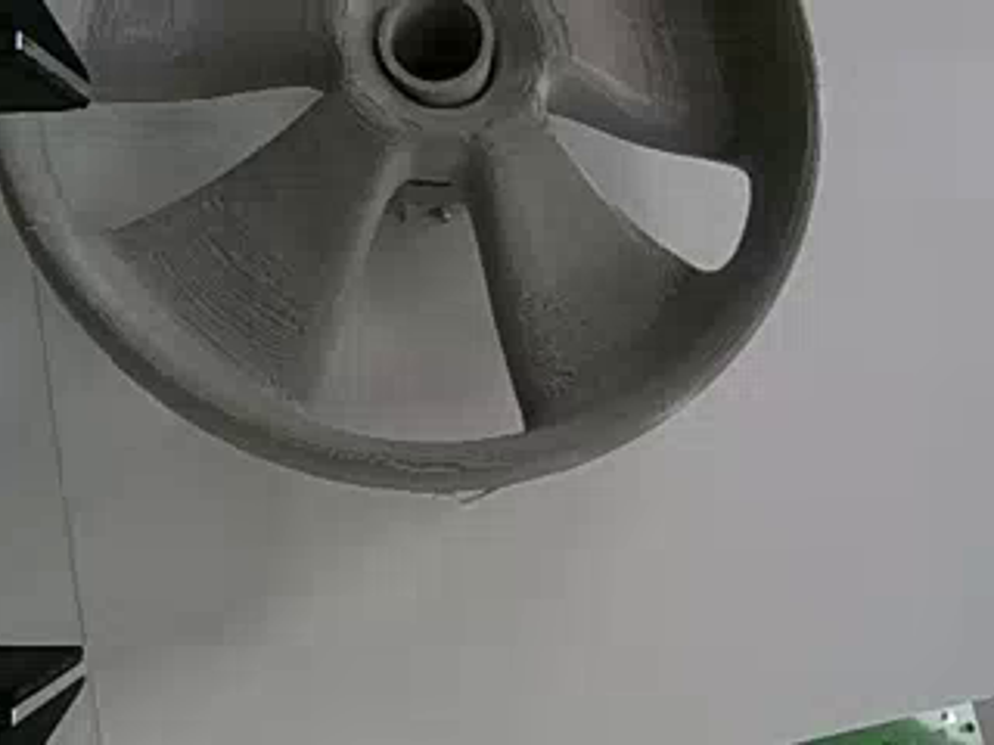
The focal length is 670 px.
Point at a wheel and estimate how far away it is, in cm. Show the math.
Pixel: (200, 287)
Edges: (29, 246), (796, 246)
Size in pixels = 796 - 29 = 767 px
Actual size ~ 24.3 cm
Depth = focal length * actual size / size in pixels = 670 * 24.3 / 767 = 21.2 cm
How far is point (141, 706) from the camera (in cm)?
30.1
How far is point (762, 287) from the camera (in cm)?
22.5
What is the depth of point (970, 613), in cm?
30.7
